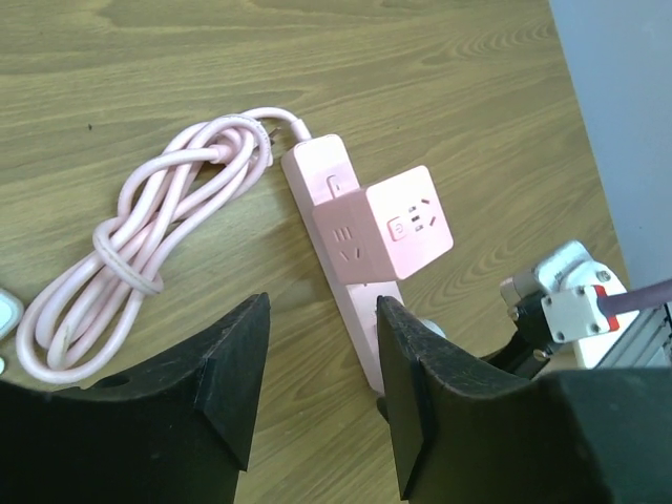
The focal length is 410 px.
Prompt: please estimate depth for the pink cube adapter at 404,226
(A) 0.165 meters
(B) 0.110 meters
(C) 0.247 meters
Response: (C) 0.247 meters

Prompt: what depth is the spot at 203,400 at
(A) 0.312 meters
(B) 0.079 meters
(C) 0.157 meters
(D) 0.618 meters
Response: (B) 0.079 meters

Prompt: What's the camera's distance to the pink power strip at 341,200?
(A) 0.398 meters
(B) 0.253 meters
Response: (B) 0.253 meters

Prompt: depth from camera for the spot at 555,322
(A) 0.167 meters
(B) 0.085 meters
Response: (A) 0.167 meters

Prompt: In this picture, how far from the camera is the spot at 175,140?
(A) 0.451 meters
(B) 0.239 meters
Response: (B) 0.239 meters

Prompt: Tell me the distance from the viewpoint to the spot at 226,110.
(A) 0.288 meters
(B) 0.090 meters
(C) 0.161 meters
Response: (A) 0.288 meters

